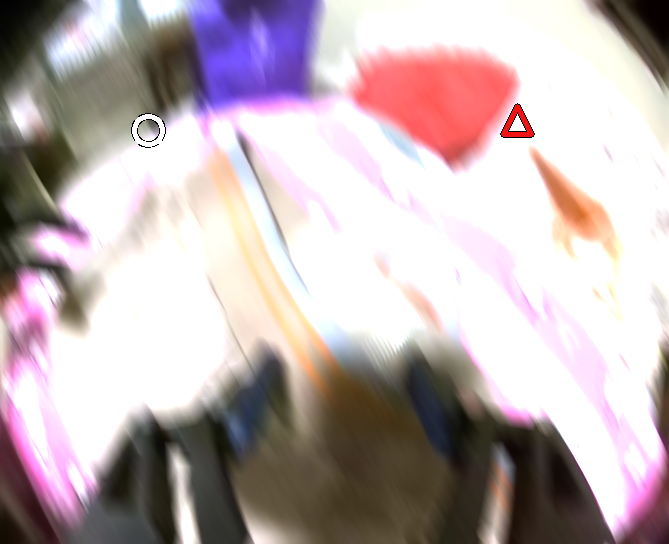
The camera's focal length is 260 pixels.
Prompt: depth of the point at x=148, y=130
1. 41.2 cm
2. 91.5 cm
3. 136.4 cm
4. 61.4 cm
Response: 3

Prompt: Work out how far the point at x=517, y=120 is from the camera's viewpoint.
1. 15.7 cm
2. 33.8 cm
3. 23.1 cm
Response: 2

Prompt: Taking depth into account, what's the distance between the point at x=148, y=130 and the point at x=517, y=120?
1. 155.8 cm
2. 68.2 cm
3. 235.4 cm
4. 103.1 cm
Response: 3

